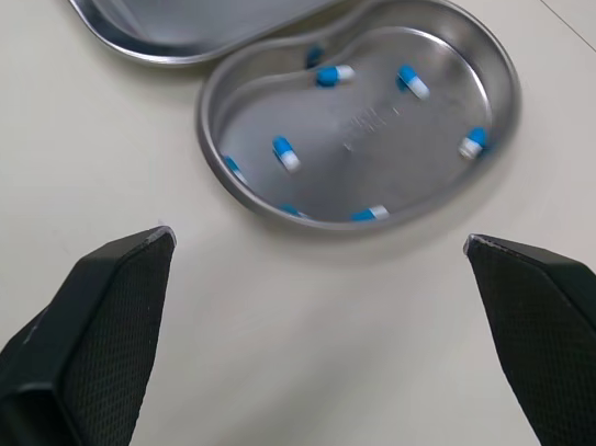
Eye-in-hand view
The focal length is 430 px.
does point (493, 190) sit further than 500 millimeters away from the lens no
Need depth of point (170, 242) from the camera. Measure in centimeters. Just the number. 10
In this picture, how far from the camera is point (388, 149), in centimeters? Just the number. 23
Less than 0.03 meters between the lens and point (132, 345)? no
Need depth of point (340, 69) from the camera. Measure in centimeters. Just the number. 24
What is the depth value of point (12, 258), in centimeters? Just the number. 18
